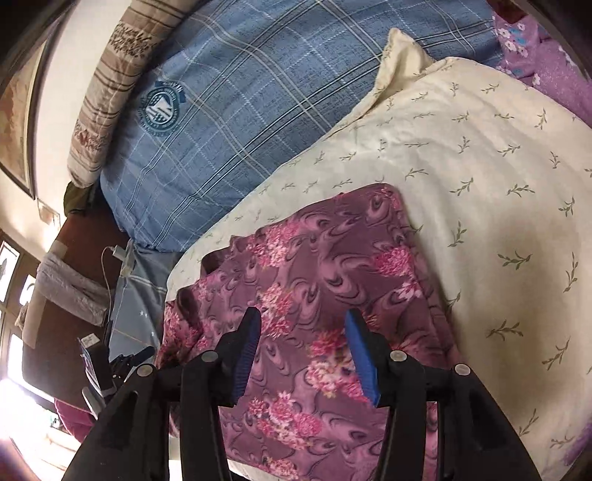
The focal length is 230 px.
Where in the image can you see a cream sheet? (480, 178)
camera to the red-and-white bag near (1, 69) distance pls No red-and-white bag in view.
